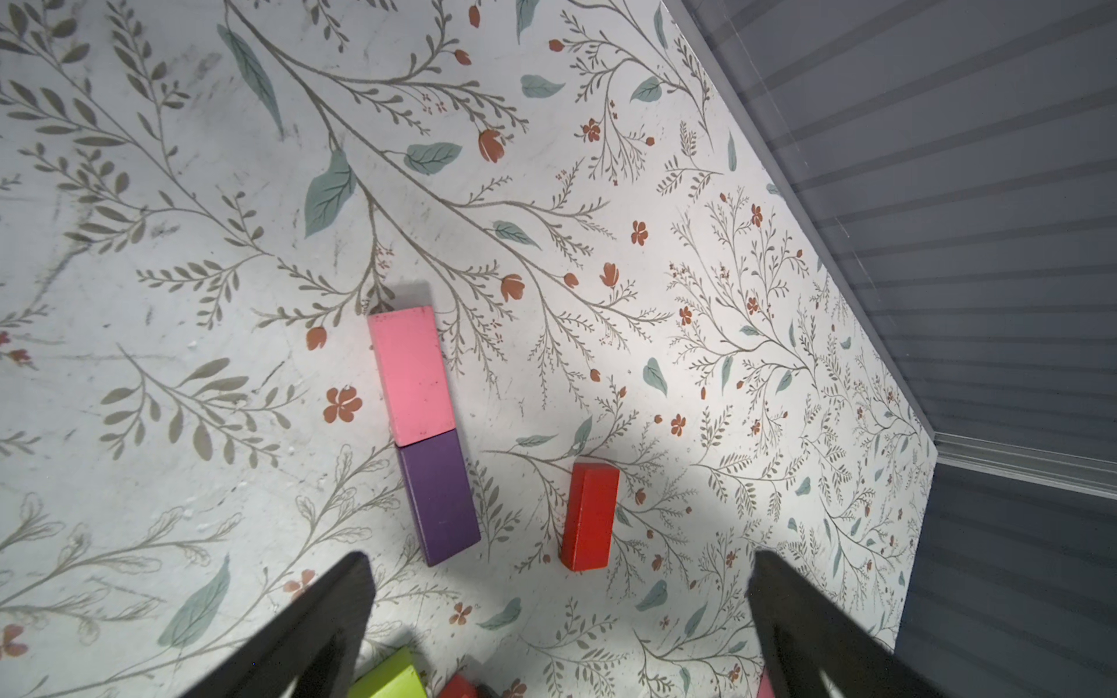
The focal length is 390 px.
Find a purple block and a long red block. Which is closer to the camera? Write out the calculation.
Purple block: at (437, 495), depth ≈ 19.4 cm
Long red block: at (589, 516), depth ≈ 24.6 cm
Comparison: 19.4 < 24.6
Closer: purple block
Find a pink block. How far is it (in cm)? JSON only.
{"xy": [411, 373], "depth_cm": 18.6}
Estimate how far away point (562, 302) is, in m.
0.247
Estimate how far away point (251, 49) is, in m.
0.161
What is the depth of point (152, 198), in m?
0.147
